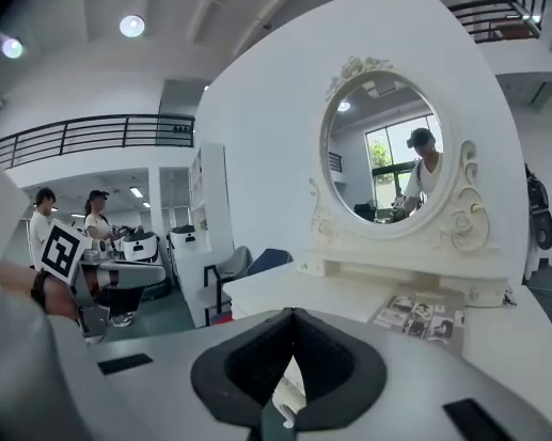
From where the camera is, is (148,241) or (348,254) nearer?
(348,254)

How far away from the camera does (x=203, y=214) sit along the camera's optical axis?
2.045 meters

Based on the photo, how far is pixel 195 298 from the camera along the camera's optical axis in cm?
143.7

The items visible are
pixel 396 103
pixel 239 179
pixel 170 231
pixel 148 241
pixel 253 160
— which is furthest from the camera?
pixel 170 231

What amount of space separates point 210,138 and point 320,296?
244.4cm

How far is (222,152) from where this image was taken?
169.8cm

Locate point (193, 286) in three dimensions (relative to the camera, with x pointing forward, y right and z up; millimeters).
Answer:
(1442, -816, -636)

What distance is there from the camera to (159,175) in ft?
9.640

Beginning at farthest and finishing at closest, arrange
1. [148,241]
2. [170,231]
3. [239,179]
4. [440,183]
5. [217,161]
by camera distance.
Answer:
[170,231] > [148,241] > [217,161] > [239,179] > [440,183]

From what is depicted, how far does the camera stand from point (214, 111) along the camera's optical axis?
2.009 m

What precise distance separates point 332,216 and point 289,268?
32.6 centimetres

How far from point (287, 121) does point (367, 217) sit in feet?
2.213

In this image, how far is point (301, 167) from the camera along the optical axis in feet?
2.577

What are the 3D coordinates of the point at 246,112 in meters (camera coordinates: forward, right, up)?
(1.233, -0.267, 0.909)

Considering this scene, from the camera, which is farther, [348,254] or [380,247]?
[348,254]

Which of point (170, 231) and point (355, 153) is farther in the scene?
point (170, 231)

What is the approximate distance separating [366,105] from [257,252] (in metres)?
1.174

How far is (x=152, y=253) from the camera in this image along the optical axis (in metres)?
2.263

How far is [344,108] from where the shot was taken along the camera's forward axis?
57.2 cm

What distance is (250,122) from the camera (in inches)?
46.32

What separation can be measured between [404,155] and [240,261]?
4.446ft

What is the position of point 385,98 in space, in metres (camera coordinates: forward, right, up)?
(0.432, 0.386, 0.454)

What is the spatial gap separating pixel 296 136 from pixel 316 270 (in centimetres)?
66.9
